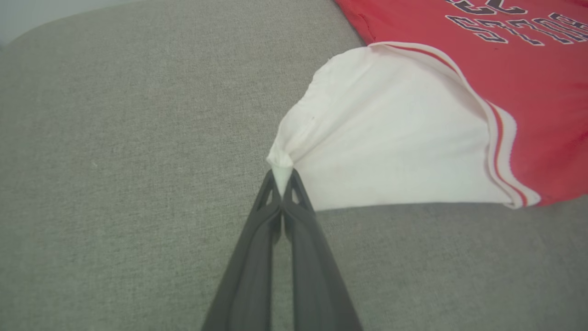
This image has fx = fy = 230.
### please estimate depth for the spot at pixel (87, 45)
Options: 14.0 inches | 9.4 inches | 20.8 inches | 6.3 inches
9.4 inches

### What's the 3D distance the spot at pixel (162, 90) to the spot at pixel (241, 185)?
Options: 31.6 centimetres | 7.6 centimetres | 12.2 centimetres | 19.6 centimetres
12.2 centimetres

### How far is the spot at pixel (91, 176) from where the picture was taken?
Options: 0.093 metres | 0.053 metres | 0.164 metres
0.164 metres

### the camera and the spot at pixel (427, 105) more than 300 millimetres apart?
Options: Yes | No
No

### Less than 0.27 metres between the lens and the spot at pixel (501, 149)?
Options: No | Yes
Yes

